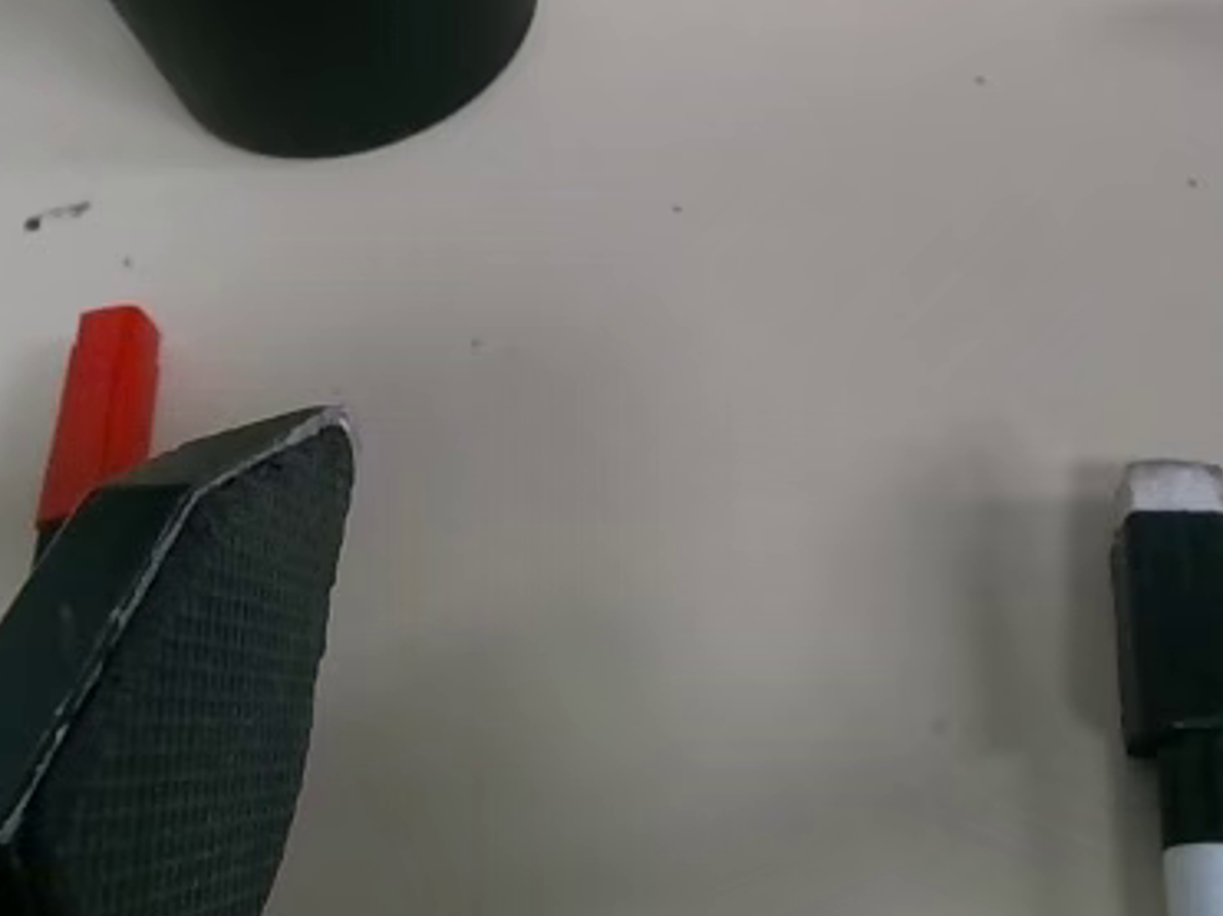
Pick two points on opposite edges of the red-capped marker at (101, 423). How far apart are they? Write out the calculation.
Physical span ≈ 1.1 cm
Edges: (57, 415), (151, 434)
Span in the image = √((151 − 57)² + (434 − 415)²) = 96 px
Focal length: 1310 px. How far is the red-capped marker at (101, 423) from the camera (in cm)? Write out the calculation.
Distance from the camera = focal length × physical span / span in the image = 1310 × 1.1 / 96 = 15.0 cm
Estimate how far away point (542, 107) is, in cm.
19.7
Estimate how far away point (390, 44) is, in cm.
18.4
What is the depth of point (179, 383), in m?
0.171
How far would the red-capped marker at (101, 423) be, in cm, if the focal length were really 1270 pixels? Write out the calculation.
Distance from the camera = focal length × physical span / span in the image = 1270 × 1.1 / 96 = 14.6 cm
